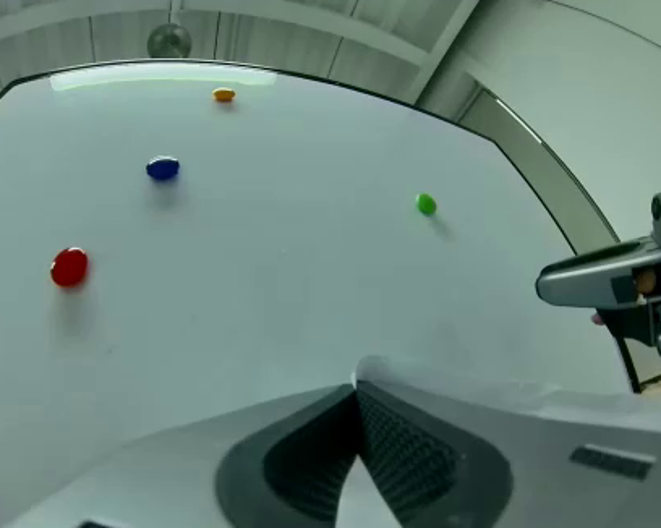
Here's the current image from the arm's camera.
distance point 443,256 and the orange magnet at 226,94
about 0.347 m

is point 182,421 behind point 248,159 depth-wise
nope

